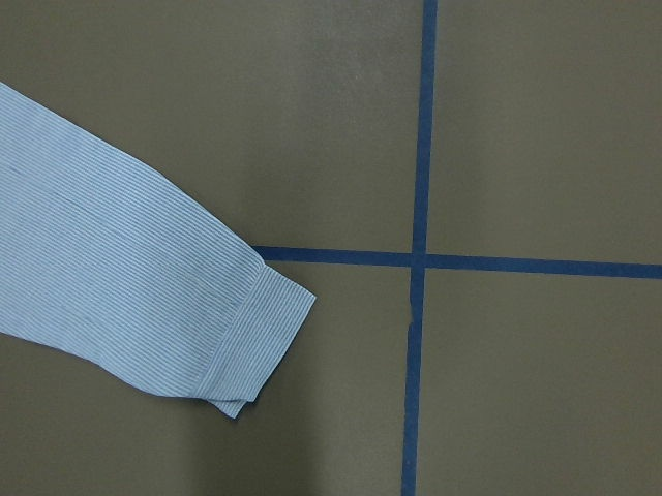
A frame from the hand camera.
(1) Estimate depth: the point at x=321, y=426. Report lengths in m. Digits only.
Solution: 0.340
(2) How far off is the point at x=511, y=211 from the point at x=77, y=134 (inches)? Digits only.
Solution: 12.7
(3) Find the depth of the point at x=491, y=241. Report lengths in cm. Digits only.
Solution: 34.2
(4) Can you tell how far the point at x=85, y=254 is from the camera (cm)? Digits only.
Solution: 35.0
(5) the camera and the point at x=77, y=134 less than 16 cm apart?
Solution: No
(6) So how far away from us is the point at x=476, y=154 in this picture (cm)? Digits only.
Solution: 34.5
